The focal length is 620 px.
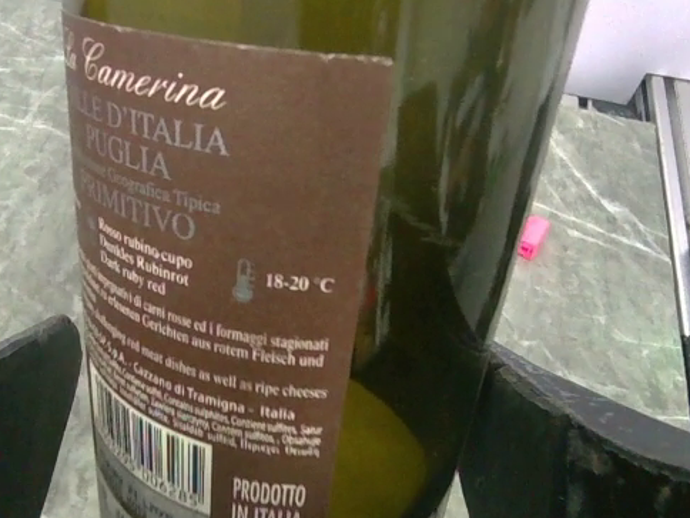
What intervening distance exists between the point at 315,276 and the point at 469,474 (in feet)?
0.26

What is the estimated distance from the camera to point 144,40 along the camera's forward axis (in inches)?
2.48

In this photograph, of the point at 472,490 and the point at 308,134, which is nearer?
the point at 308,134

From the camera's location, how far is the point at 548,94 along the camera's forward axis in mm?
80

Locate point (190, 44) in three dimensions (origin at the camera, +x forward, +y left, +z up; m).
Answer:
(0.062, 0.016, 0.022)

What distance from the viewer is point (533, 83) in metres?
0.07

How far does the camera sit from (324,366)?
0.08 m

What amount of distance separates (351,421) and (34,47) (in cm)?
53.4

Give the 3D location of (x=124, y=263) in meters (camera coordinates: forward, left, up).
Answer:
(0.075, 0.028, -0.001)

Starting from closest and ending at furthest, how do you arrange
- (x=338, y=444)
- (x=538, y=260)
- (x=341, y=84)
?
(x=341, y=84), (x=338, y=444), (x=538, y=260)

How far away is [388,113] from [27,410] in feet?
0.30

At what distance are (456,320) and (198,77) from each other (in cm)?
4.6

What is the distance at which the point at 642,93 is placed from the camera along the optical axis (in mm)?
566

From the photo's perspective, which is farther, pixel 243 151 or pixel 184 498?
pixel 184 498

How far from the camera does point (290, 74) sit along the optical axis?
0.202ft

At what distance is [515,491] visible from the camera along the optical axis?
0.11 m

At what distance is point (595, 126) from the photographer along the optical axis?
513 millimetres

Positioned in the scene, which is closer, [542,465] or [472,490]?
[542,465]

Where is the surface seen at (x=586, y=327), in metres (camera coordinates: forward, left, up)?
(0.390, -0.145, -0.042)

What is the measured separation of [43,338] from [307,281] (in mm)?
78

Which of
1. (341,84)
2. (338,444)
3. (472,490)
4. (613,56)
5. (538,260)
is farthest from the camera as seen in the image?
(613,56)

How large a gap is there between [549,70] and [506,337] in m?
0.32

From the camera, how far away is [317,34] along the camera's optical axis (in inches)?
2.38
